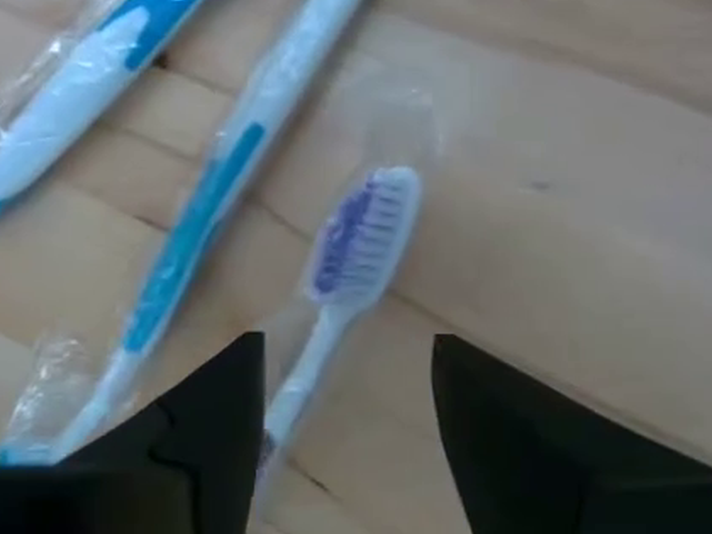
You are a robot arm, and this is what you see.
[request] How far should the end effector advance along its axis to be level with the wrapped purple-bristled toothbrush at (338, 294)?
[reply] ~14 millimetres.
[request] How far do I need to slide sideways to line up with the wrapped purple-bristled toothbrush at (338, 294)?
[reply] 2 millimetres left.
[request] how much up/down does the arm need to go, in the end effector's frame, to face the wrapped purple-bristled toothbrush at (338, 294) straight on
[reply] 7 millimetres up.
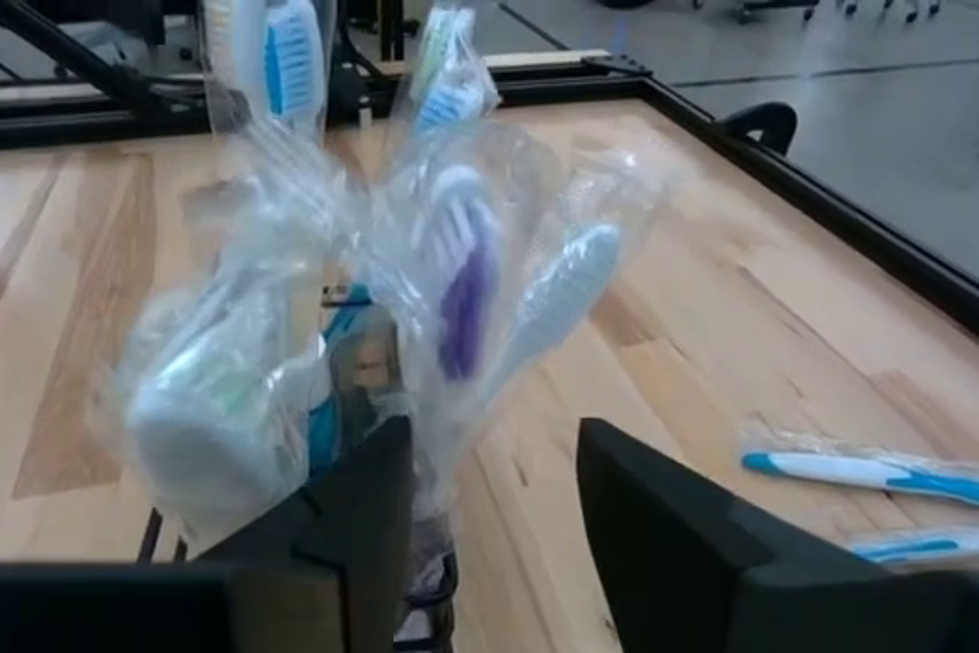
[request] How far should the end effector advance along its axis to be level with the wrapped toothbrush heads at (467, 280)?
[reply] ~10 millimetres.
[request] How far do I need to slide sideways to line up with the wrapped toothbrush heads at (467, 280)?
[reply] 6 millimetres left.
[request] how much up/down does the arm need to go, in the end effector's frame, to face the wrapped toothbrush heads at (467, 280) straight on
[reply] 27 millimetres up.
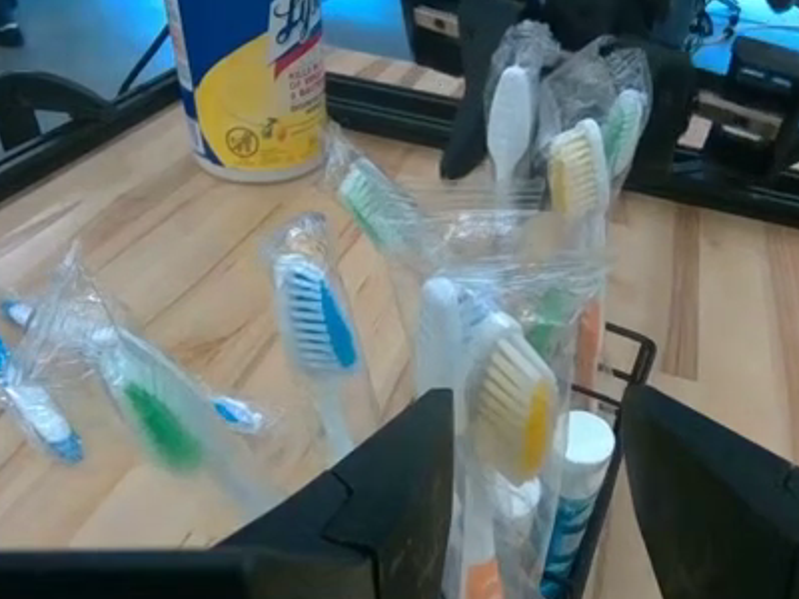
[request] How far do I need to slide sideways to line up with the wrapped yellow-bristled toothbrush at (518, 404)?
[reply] 5 millimetres left.
